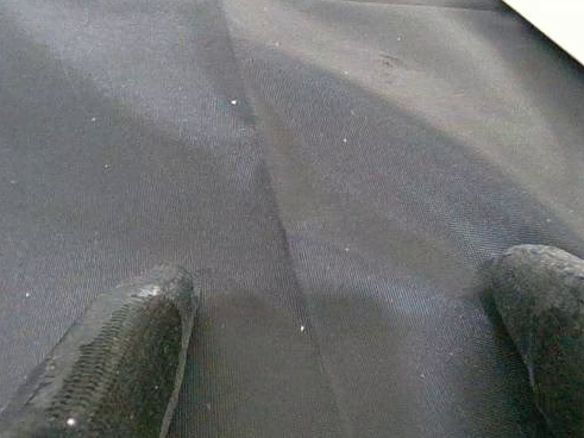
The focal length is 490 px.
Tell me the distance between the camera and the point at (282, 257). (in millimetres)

~113 mm

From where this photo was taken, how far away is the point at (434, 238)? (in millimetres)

~113 mm

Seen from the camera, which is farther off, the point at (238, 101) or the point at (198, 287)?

the point at (238, 101)

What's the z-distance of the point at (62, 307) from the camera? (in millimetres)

~107 mm

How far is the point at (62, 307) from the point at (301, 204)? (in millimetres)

~58 mm

